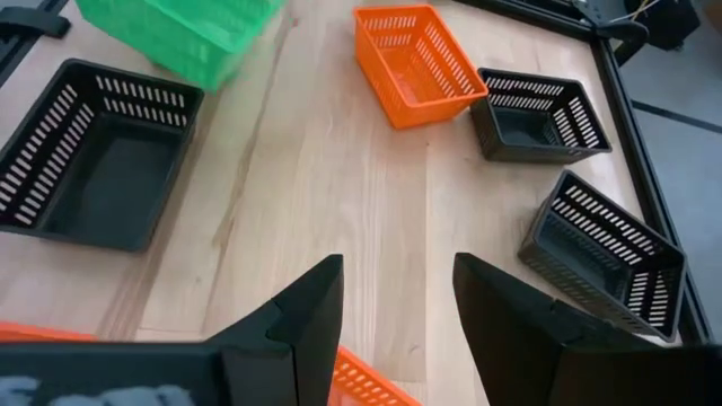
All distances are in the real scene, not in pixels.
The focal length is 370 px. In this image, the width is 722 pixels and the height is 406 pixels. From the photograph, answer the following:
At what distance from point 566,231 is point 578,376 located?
1.370 ft

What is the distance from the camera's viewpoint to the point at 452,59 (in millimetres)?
437

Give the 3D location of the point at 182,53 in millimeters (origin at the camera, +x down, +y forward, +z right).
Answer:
(-136, 323, -160)

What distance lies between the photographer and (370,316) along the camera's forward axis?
1.055 feet

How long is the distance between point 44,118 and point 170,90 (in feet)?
0.308

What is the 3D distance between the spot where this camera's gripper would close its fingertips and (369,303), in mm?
228

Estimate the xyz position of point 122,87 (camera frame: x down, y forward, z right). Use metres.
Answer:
(-0.105, 0.318, -0.211)

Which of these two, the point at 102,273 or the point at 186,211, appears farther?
the point at 186,211

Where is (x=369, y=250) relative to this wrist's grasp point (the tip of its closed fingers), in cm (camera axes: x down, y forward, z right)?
(2.4, 24.0, -0.4)

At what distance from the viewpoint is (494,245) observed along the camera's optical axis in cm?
38.6

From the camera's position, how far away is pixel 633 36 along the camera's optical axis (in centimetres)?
59.5

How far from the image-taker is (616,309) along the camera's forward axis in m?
0.334

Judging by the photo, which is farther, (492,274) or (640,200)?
(640,200)

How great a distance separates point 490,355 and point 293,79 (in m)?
0.399

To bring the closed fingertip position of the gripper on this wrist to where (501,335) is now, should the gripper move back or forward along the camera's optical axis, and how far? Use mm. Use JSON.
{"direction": "back", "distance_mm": 33}

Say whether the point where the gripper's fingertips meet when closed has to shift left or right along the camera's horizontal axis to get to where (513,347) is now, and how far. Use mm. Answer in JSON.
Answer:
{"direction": "right", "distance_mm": 19}

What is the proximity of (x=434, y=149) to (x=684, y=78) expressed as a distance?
2.732 meters

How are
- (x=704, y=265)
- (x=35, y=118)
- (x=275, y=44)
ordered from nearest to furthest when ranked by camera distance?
(x=35, y=118), (x=275, y=44), (x=704, y=265)

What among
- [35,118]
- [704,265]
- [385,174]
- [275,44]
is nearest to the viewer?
[35,118]

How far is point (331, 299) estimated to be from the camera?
0.272ft

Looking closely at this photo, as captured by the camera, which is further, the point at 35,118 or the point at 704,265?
the point at 704,265

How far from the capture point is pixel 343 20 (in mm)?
489

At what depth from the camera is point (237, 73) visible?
406 millimetres

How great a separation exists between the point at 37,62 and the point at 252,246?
0.282 m

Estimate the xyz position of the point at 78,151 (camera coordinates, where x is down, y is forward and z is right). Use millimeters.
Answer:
(-48, 319, -251)

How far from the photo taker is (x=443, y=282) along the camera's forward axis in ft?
1.158

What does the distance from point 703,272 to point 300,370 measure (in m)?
2.089
